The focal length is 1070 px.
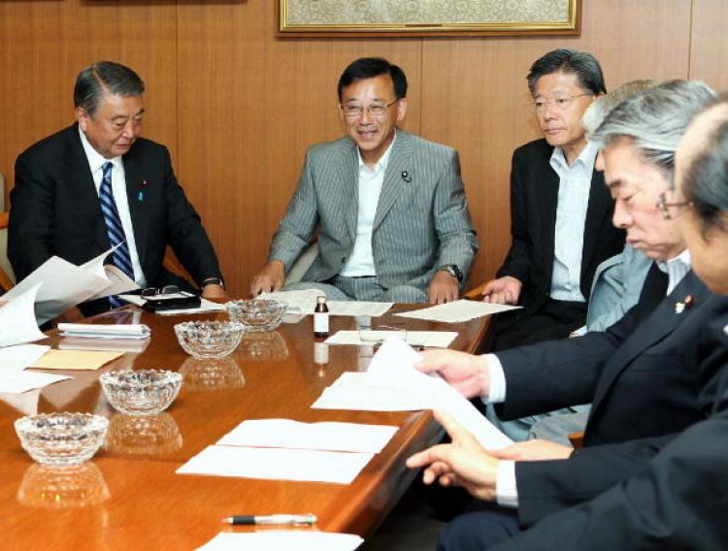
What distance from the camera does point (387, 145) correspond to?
542 centimetres

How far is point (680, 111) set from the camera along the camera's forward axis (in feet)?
7.95

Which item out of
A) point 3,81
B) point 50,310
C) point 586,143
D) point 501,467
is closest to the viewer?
point 501,467

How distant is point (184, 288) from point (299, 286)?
57 centimetres

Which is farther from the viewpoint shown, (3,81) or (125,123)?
(3,81)

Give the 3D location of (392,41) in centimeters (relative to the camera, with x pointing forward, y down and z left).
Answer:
(614, -134, -16)

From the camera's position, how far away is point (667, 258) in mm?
2662

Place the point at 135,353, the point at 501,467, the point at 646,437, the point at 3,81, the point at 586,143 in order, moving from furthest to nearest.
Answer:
the point at 3,81 > the point at 586,143 > the point at 135,353 > the point at 646,437 > the point at 501,467

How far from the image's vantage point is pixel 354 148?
546 cm

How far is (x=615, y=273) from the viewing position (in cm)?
401

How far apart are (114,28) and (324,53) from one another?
131 centimetres

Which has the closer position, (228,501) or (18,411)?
(228,501)

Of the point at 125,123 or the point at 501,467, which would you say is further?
the point at 125,123

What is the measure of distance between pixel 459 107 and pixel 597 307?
7.81 ft

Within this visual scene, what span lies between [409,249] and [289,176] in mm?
1398

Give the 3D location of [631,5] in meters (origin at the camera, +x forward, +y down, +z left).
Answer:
(5.83, -1.47, -1.45)

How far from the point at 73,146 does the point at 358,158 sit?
1398 mm

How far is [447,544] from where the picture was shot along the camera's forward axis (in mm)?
2273

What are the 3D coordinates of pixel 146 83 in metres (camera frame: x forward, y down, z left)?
(6.49, -1.16, 1.32)

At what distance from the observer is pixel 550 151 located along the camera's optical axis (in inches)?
200

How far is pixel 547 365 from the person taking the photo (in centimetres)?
289

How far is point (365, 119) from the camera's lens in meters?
5.24

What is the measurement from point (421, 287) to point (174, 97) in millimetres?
2208
